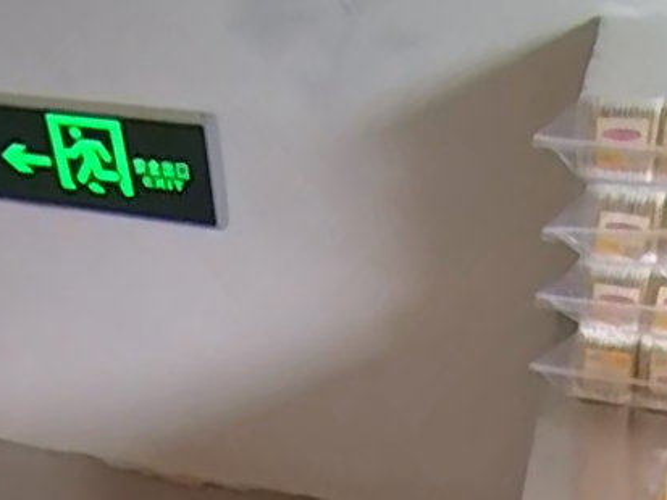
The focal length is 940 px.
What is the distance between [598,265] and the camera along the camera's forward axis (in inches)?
30.96

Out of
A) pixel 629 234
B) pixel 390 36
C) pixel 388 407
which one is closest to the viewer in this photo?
pixel 629 234

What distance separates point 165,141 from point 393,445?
0.576m

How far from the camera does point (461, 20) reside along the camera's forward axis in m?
1.024

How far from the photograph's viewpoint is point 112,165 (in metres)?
1.092

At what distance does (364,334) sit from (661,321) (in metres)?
0.548

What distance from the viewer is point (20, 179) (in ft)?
3.730

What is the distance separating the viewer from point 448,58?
1.035m

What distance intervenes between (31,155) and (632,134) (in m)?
0.718

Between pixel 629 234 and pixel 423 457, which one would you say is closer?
pixel 629 234

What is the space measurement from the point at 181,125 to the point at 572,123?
468 millimetres

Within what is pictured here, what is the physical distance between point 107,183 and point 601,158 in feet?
1.999

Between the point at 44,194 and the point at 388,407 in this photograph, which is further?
the point at 388,407

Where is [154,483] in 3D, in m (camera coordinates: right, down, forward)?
(-0.267, 0.347, 1.406)

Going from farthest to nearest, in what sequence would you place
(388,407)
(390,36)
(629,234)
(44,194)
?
(388,407), (44,194), (390,36), (629,234)

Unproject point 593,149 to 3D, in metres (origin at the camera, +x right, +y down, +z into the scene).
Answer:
(0.203, -0.079, 0.731)

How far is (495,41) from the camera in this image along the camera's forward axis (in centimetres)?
105.8

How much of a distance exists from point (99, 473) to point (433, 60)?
796 millimetres

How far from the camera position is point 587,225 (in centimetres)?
76.5

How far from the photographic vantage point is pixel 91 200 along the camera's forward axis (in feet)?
3.733

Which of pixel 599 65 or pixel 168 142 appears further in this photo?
pixel 168 142

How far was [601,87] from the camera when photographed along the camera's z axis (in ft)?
2.432

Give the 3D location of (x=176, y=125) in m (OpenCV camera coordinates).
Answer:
(-0.174, -0.139, 1.049)
